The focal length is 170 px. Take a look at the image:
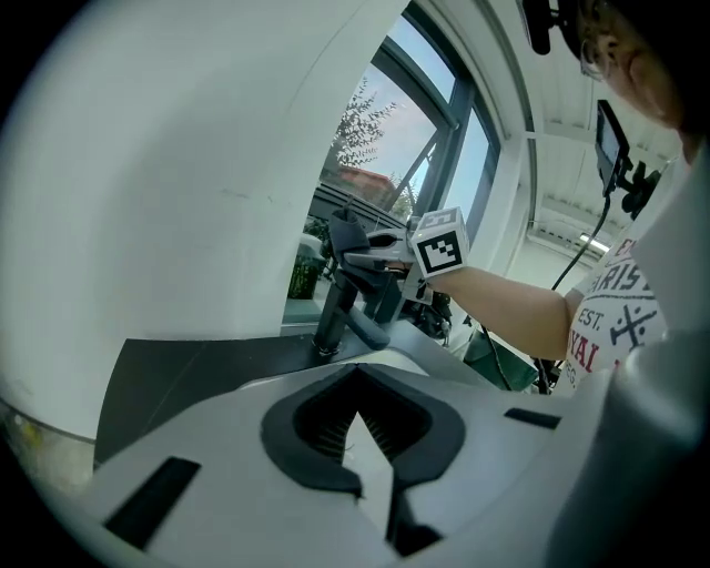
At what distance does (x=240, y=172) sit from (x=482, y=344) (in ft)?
6.273

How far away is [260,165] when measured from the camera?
22.2 centimetres

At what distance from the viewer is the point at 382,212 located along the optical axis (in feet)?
2.465

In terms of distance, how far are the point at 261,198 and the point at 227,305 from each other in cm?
21.2

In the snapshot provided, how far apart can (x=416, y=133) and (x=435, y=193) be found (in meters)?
0.368

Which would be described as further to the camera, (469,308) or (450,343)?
(450,343)

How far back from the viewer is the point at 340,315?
314mm

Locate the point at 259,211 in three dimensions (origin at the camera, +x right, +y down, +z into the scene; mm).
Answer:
(-166, -124, 254)

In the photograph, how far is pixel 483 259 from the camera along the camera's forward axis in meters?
1.364

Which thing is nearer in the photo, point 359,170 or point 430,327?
point 359,170

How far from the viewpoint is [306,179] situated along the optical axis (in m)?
0.275

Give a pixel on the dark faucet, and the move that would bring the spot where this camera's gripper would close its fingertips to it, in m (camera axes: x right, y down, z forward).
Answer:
(336, 306), offset (-0.044, -0.006, 0.212)

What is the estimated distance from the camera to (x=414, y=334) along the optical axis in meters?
0.582

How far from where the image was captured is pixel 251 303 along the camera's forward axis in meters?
0.308

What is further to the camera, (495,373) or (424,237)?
(495,373)

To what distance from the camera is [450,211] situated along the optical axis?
0.219 meters

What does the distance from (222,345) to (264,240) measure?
0.729ft

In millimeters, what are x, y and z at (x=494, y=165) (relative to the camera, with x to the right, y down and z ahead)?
(1443, -1214, 1220)
